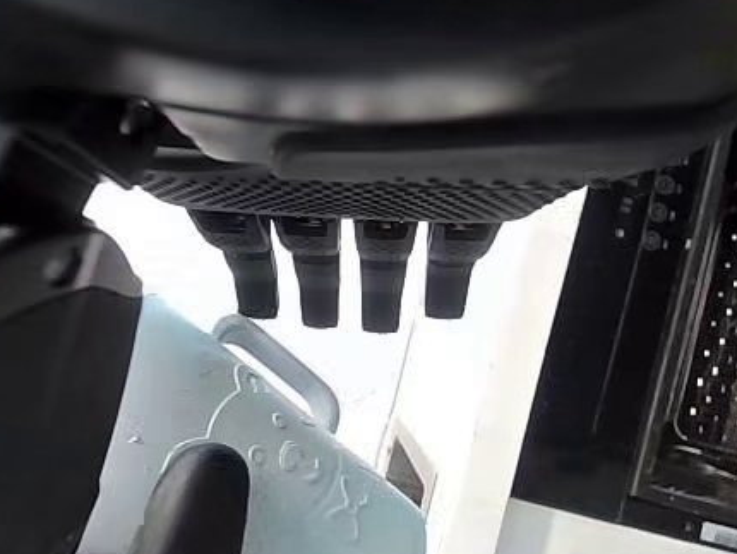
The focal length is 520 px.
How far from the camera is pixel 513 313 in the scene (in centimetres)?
41.7

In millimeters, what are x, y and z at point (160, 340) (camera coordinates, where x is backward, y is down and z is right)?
(-144, 18, -59)

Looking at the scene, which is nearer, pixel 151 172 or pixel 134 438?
pixel 151 172

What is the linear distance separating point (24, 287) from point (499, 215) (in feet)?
0.245

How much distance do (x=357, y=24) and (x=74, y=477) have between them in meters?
0.075

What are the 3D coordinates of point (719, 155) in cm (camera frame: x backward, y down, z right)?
(-42.6, -9.7, 28.1)

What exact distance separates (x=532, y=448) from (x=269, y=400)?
0.332 meters

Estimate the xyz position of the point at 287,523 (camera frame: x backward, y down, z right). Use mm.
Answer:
(-143, 69, -23)

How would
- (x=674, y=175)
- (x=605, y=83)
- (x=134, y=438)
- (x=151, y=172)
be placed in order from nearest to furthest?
(x=605, y=83)
(x=151, y=172)
(x=134, y=438)
(x=674, y=175)

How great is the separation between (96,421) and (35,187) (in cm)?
3.7

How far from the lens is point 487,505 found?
1.349 feet

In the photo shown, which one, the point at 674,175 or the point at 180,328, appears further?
the point at 674,175

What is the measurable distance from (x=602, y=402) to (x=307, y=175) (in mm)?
420

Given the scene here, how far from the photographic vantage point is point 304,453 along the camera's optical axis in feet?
0.482

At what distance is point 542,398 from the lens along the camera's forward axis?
16.43 inches

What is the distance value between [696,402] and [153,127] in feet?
1.888

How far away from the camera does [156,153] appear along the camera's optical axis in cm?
7.6

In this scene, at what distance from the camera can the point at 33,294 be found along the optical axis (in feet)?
0.211

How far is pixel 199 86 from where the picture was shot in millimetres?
53

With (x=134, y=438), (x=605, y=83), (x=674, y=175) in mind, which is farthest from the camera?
(x=674, y=175)

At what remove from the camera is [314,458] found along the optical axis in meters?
0.147

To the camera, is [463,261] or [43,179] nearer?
[43,179]

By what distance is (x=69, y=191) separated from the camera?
0.215ft
